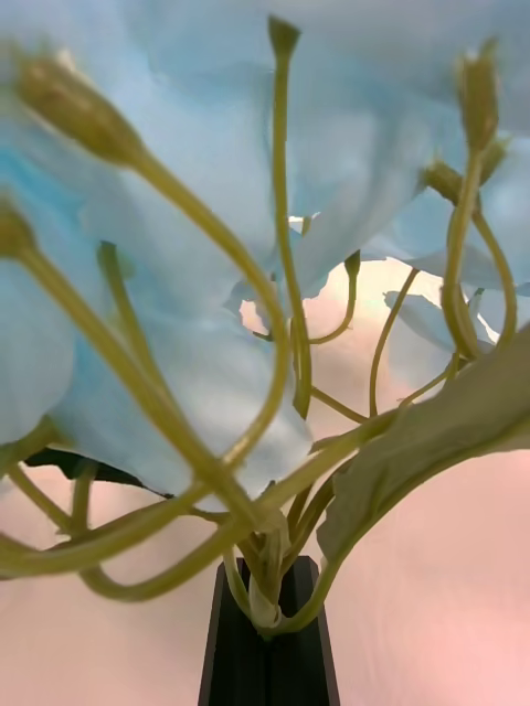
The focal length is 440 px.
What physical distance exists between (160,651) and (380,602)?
0.097m

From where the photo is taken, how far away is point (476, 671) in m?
0.160

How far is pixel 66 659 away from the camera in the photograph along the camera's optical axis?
196 mm

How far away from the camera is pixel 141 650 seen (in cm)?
18.8

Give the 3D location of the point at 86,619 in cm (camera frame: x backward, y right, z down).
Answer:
(-19.6, -7.9, 12.1)

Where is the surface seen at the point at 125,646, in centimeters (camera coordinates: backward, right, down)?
(-19.0, -5.9, 13.0)

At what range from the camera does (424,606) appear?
6.55 inches

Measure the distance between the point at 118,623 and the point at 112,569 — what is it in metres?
0.023

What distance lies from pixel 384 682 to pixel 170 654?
0.089 meters

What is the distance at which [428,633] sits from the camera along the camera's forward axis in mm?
165

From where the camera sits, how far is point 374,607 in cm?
17.0

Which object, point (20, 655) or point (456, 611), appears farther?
point (20, 655)

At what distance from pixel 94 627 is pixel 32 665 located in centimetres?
3.7

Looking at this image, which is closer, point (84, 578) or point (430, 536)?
point (430, 536)

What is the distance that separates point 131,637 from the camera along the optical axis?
0.190 metres

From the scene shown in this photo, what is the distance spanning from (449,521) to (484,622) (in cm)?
3.8

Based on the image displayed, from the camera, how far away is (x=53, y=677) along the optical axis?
0.196 meters

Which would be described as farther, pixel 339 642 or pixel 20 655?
pixel 20 655

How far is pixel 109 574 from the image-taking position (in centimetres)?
19.5

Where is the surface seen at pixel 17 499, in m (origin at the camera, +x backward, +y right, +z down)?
(-0.211, -0.119, 0.071)
